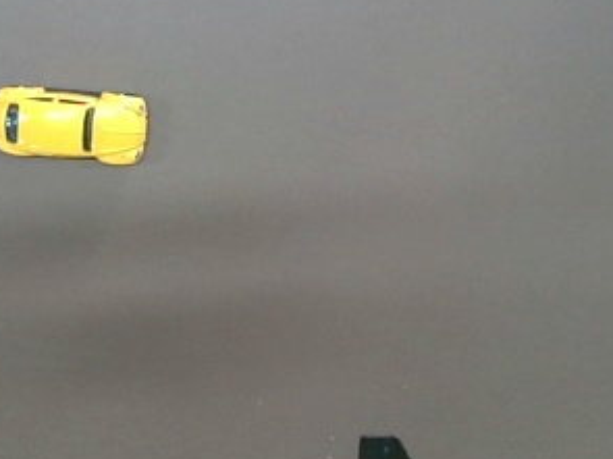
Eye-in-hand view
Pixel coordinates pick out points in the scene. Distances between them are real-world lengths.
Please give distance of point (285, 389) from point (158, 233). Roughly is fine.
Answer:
15 cm
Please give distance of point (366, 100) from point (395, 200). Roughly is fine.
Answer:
7 cm
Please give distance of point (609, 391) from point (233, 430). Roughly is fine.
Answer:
28 cm
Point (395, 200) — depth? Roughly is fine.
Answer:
59 cm
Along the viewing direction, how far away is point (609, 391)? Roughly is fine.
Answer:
66 cm
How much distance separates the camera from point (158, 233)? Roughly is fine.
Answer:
56 cm
